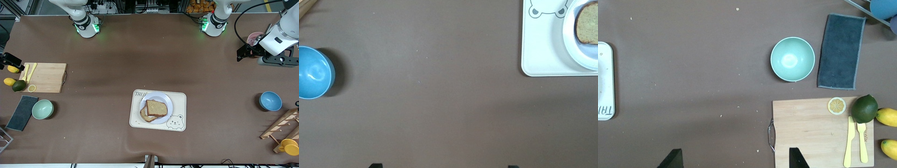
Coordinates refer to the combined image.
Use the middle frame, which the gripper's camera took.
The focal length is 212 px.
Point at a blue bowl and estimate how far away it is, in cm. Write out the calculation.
Pixel: (305, 72)
Endpoints: (309, 47), (309, 99)
Apparent size = 99 - 47 = 52 px
Physical size ≈ 13.6 cm
Depth = focal length × physical size / apparent size = 212 × 13.6 / 52 = 55.4 cm
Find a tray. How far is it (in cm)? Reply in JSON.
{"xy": [544, 45], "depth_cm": 57.2}
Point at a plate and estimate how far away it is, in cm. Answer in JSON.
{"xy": [588, 58], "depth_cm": 57.7}
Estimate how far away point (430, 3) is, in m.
0.55
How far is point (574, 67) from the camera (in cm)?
58.0
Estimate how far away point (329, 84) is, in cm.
54.6
